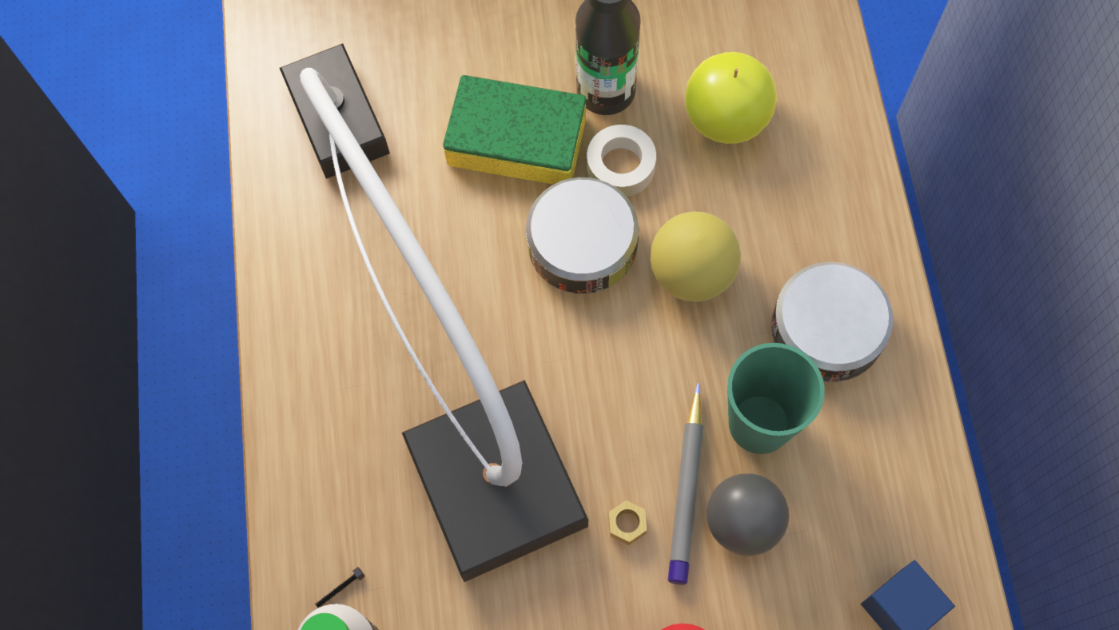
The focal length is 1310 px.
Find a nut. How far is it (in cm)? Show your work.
Location: (633, 511)
Edge pixels: (625, 500), (629, 544)
Span in the image = sqrt((629 - 625)^2 + (544 - 500)^2) = 44 px
Real span: about 3.1 cm
Distance from the camera = focal length * real span / span in the image = 1310 * 3.1 / 44 = 92.3 cm
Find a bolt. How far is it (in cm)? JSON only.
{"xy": [343, 585], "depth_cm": 91.6}
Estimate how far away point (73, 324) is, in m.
1.43
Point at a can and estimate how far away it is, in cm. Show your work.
Location: (834, 318)
Edge pixels: (787, 281), (879, 354)
Span in the image = sqrt((879 - 787)^2 + (354 - 281)^2) = 117 px
Real span: about 8.4 cm
Distance from the camera = focal length * real span / span in the image = 1310 * 8.4 / 117 = 94.1 cm
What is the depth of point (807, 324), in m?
0.95
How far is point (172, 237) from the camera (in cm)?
170.9
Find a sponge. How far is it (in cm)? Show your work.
Location: (515, 129)
Edge pixels: (449, 118), (580, 141)
Span in the image = sqrt((580 - 449)^2 + (141 - 118)^2) = 133 px
Real span: about 10.3 cm
Distance from the camera = focal length * real span / span in the image = 1310 * 10.3 / 133 = 101.5 cm
